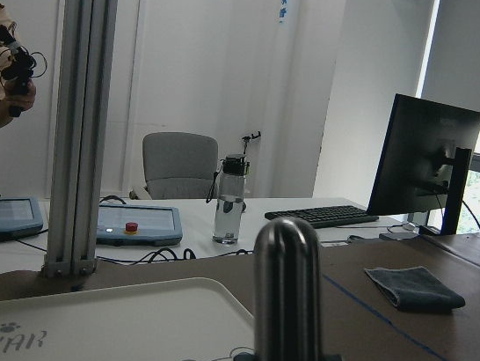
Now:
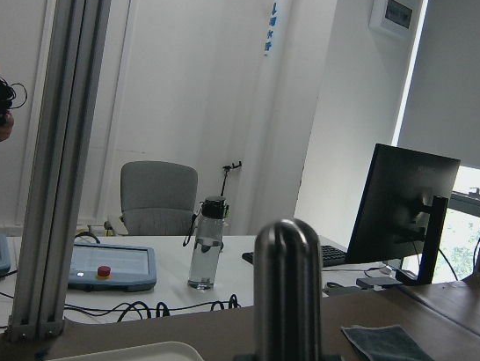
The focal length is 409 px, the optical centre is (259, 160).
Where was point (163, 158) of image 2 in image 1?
[183, 131]
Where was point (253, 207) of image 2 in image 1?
[274, 176]
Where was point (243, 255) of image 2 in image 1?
[266, 215]
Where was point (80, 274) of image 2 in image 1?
[109, 230]
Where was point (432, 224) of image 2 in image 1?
[455, 176]
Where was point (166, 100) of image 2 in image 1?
[183, 72]
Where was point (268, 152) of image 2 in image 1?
[287, 121]
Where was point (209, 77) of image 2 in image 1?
[225, 47]
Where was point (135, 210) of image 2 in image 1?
[159, 180]
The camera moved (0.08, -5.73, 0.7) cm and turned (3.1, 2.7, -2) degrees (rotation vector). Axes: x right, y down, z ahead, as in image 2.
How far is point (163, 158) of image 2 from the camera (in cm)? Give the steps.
Same point in image 1: (183, 131)
Lens distortion: small
Without the rotation = (183, 131) rotated by (-3.1, -2.7, 2) degrees = (164, 150)
Shift in y = 150 − 158 = -8 px, too small to triangulate
Depth by eye ≈ 269.2 cm
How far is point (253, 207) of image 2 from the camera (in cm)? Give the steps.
Same point in image 1: (274, 176)
Lens distortion: small
Without the rotation = (274, 176) rotated by (-3.1, -2.7, 2) degrees = (254, 198)
Shift in y = 198 − 207 = -9 px, too small to triangulate
Depth by eye ≈ 272.7 cm
